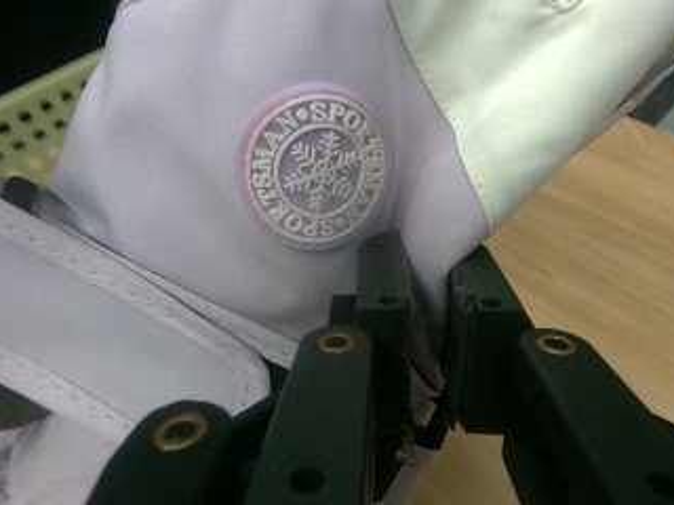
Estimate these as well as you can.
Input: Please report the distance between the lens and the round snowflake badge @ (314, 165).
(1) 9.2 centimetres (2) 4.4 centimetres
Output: (1)
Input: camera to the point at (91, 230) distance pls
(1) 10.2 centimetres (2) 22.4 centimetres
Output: (1)
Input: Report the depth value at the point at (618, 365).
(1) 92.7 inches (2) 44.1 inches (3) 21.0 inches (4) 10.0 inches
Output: (4)
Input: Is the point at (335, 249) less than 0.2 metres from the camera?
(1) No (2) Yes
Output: (2)
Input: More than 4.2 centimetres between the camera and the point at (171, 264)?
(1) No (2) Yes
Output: (2)
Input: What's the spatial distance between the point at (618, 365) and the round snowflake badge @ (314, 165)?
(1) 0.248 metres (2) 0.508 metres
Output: (1)
